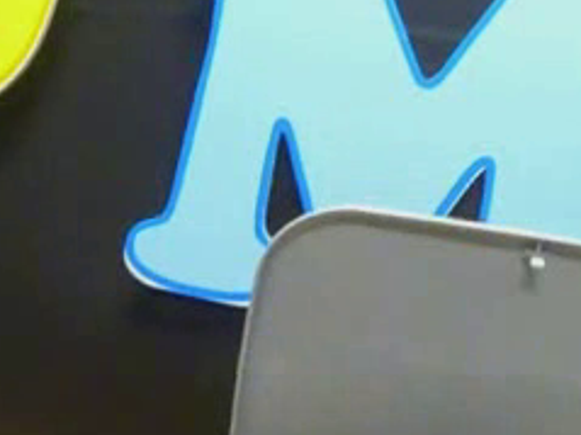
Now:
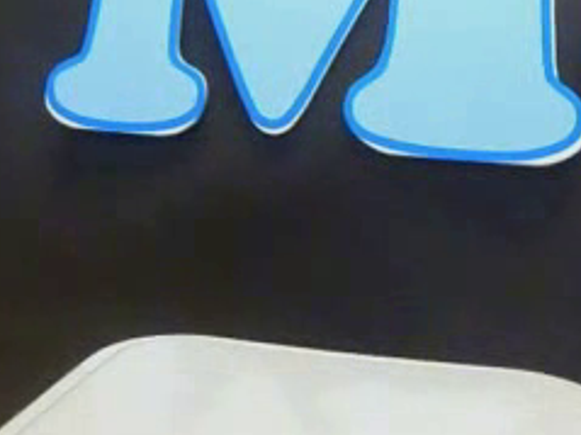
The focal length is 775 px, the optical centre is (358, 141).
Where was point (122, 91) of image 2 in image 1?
[204, 257]
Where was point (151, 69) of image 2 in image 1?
[236, 241]
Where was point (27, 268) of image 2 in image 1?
[92, 398]
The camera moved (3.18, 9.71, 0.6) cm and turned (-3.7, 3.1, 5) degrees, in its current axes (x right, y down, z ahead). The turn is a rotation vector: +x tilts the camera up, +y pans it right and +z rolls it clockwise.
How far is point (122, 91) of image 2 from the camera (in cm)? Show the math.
In image 1: (204, 257)
Lens distortion: too large to triangulate
Estimated depth ≈ 48.2 cm
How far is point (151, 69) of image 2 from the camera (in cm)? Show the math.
In image 1: (236, 241)
Lens distortion: too large to triangulate
Estimated depth ≈ 47.9 cm
